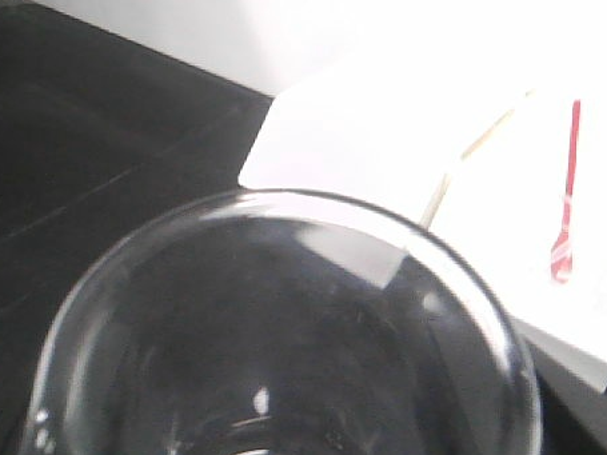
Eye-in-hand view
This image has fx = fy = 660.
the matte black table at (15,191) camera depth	62.0 centimetres
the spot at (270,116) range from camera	54.8 centimetres
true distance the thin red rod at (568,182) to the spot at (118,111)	48.9 centimetres
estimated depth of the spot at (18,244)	56.2 centimetres
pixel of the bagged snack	No bagged snack in this image
